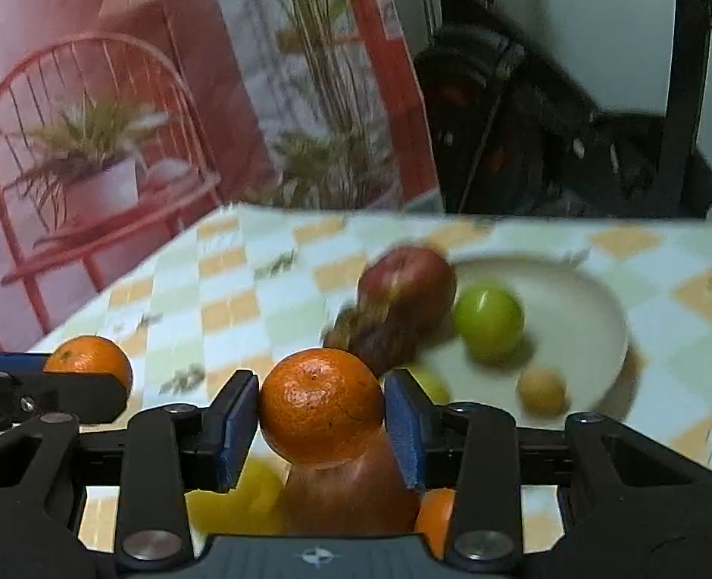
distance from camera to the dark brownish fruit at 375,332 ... 31.1 centimetres
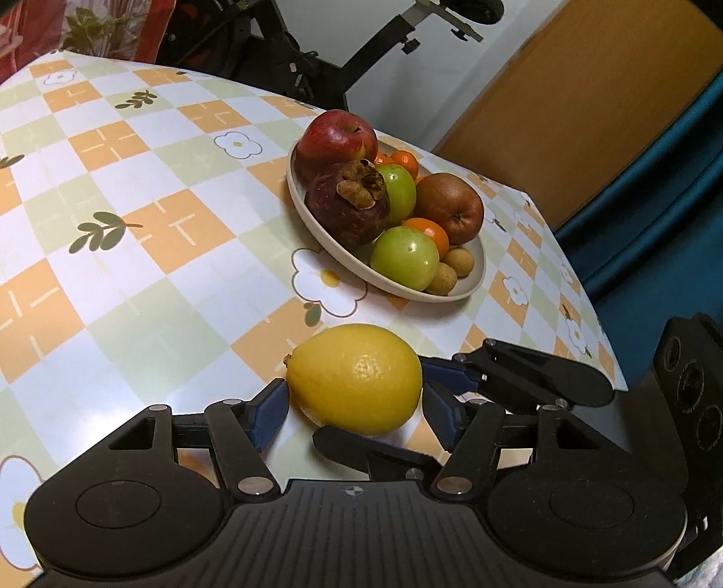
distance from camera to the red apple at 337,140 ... 20.7 centimetres
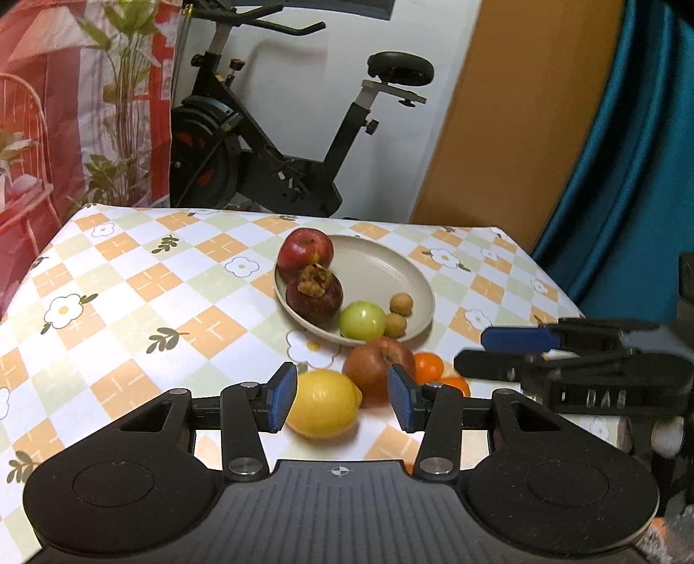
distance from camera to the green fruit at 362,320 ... 28.8 centimetres
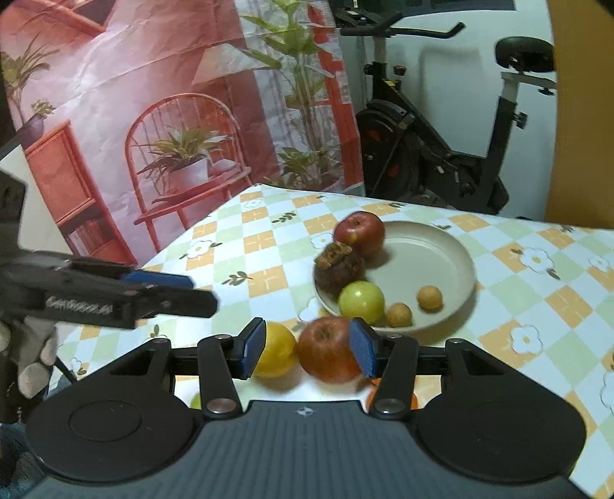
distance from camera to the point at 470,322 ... 24.8 centimetres
